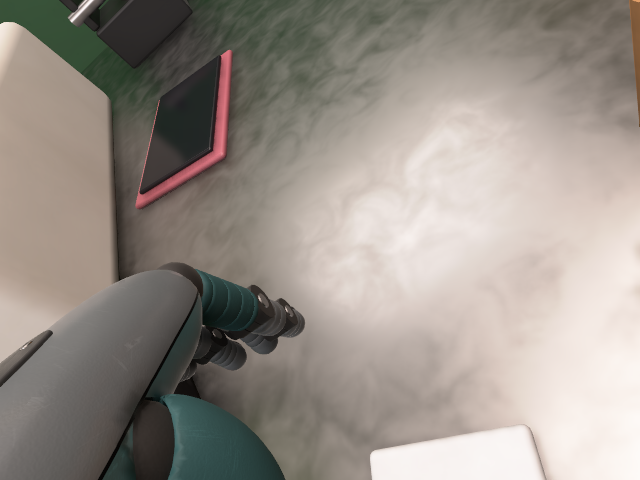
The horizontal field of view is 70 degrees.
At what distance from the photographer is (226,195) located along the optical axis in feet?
2.34

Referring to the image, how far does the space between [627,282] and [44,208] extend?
736 mm

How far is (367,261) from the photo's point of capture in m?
0.49

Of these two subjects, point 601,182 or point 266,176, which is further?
point 266,176

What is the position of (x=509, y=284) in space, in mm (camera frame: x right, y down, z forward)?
(164, 39, 394)

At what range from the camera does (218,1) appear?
1208mm

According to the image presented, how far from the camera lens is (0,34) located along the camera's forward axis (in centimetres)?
97.5

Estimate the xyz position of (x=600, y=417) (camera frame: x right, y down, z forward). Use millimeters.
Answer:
(193, 122, 313)

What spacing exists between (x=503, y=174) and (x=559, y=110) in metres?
0.09

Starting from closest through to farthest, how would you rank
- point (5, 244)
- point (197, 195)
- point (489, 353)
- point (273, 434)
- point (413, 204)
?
point (489, 353)
point (273, 434)
point (413, 204)
point (5, 244)
point (197, 195)

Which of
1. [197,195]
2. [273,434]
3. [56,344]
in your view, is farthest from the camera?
[197,195]

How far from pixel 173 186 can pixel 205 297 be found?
0.71 meters

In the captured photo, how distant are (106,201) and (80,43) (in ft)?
5.30

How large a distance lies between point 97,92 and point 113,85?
0.699 feet

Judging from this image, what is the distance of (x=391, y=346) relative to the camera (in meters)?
0.43

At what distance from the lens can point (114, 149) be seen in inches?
42.83

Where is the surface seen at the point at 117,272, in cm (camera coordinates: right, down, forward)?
(-32.9, 5.3, 73.9)

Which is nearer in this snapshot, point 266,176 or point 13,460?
point 13,460

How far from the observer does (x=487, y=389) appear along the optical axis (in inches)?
14.23

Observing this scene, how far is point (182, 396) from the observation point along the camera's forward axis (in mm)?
98

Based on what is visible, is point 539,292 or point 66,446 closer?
point 66,446

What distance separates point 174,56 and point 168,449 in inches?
49.68

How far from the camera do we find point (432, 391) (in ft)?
1.26
